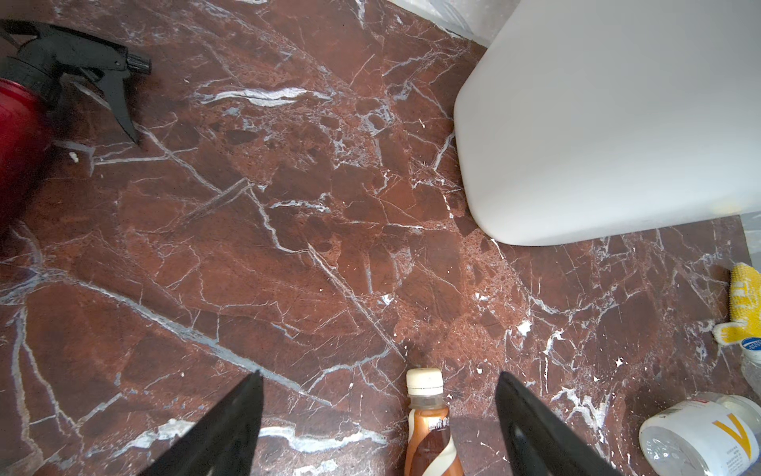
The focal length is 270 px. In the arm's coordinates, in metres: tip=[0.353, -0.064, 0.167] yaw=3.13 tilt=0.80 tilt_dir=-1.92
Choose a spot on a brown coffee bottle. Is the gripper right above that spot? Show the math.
Brown coffee bottle: at (432, 453)
Spot straight below the gripper: (320, 348)
Error right in the image ≈ 0.085 m
Error up in the image ≈ -0.072 m
Image right, in the arm's axes = (cos(yaw), sin(yaw)) = (cos(3.13), sin(3.13)) = (-1.000, 0.012)
Image up, in the arm's axes = (-sin(yaw), cos(yaw)) = (-0.012, -1.000)
Move = error right · image right + error up · image up = 0.085 · (-1.000, 0.012) + (-0.072) · (-0.012, -1.000) = (-0.084, 0.073) m
Target = tip + move = (0.353, -0.064) + (-0.084, 0.073) = (0.269, 0.009) m
Length of the move = √((-0.084)² + 0.073²) = 0.111 m
Lined up (within 0.02 m)? 0.111 ≥ 0.02, so no
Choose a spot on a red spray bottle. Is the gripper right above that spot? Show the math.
Red spray bottle: at (62, 50)
Spot straight below the gripper: (320, 348)
Error right in the image ≈ -0.204 m
Error up in the image ≈ 0.206 m
Image right, in the arm's axes = (cos(yaw), sin(yaw)) = (cos(3.13), sin(3.13)) = (-1.000, 0.012)
Image up, in the arm's axes = (-sin(yaw), cos(yaw)) = (-0.012, -1.000)
Move = error right · image right + error up · image up = -0.204 · (-1.000, 0.012) + 0.206 · (-0.012, -1.000) = (0.202, -0.208) m
Target = tip + move = (0.353, -0.064) + (0.202, -0.208) = (0.555, -0.272) m
Length of the move = √(0.202² + (-0.208)²) = 0.290 m
Lined up (within 0.02 m)? 0.290 ≥ 0.02, so no
